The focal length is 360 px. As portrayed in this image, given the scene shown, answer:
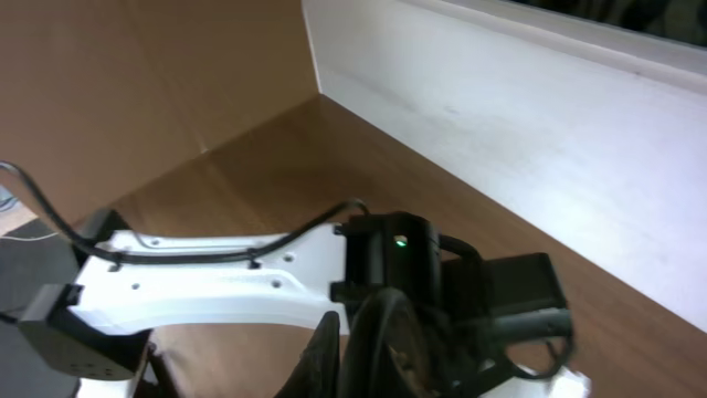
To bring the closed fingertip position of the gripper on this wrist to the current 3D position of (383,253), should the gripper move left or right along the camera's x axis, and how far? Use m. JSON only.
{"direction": "right", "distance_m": 0.022}

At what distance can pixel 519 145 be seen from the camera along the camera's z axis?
2.265 ft

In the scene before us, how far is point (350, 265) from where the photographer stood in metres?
0.23

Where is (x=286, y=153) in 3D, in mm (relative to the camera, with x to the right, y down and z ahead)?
(-177, -125, 1000)

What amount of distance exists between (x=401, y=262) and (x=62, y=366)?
242mm

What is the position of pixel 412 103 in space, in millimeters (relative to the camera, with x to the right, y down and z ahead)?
(151, -230, 872)

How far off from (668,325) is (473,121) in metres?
0.49

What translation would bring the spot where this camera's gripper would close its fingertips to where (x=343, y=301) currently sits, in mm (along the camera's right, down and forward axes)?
(-4, 26, 117)

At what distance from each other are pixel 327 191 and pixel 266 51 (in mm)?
448

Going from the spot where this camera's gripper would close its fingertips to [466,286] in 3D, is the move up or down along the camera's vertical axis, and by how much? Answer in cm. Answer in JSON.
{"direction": "down", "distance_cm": 2.4}

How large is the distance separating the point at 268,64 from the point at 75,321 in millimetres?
924

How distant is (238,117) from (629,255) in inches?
38.99

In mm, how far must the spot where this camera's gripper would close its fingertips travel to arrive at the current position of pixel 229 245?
174

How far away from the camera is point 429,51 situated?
0.74 metres

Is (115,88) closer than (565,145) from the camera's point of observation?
No

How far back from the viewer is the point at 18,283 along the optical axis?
0.78 metres

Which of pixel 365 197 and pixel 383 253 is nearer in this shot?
pixel 383 253

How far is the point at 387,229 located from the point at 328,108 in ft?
3.11

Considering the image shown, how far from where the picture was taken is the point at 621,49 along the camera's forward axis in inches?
19.19

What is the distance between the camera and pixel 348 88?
1.06 meters

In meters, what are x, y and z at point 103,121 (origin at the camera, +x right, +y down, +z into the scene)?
(-0.591, -0.184, 0.850)

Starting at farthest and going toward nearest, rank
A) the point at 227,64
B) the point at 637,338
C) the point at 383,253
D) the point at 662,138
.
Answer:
the point at 227,64
the point at 637,338
the point at 662,138
the point at 383,253

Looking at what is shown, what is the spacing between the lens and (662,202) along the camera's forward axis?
0.54m

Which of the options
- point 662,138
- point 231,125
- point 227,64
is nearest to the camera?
point 662,138

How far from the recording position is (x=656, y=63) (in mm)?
460

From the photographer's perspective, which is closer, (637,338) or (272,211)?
(637,338)

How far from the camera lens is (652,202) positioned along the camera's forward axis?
0.55 meters
